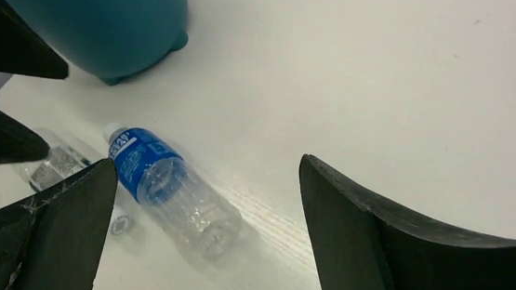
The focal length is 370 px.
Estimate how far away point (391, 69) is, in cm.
39.1
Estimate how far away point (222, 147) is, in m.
0.418
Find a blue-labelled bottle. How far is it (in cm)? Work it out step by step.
Position in the image: (201, 221)
Edge pixels: (146, 211), (188, 166)
Apparent size = sqrt((188 - 146)^2 + (211 - 166)^2) = 62 px
Real size: about 6.9 cm
Depth = focal length * real size / apparent size = 370 * 6.9 / 62 = 41.2 cm
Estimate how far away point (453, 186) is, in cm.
31.0
